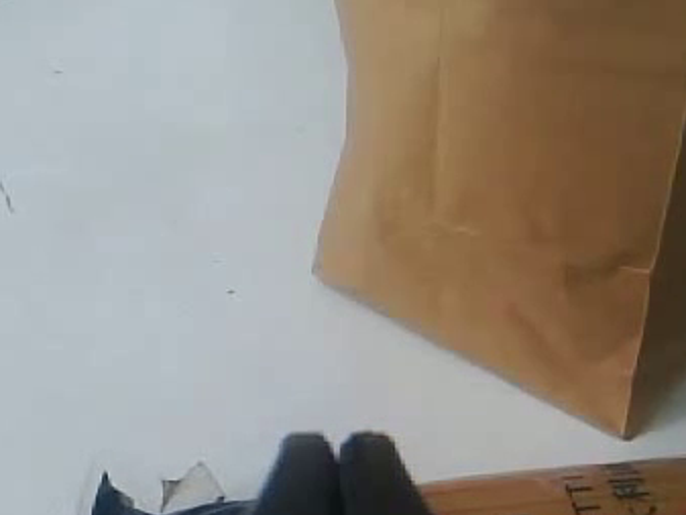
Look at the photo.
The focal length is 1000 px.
**Question:** Which is nearest the camera out of point (188, 446) and point (51, 324)? Reply in plain English.
**Answer:** Point (188, 446) is closest.

**Question:** Does point (524, 80) sit beyond the 14 centimetres mark from the camera?
**Answer:** yes

**Question:** Any idea how far point (585, 283) is from point (312, 290)? A rough figure will do. Reply in plain English.
**Answer:** The distance is about 13 centimetres.

**Question:** Is point (585, 283) or is point (312, 290) the farther one from the camera? Reply in plain English.
**Answer:** Point (312, 290), by depth.

**Question:** Please tell me the depth of point (214, 300) as seen from the camera. A rough figure will do. Reply in plain English.
**Answer:** It's 41 centimetres away.

**Question:** Estimate the camera's range to point (257, 355). A rough figure will do. Reply in plain English.
**Answer:** Estimated at 38 centimetres.

**Question:** Straight-line distance, point (214, 300) to point (188, 446)? A rough figure will do. Reply in plain English.
**Answer:** Roughly 8 centimetres in a straight line.

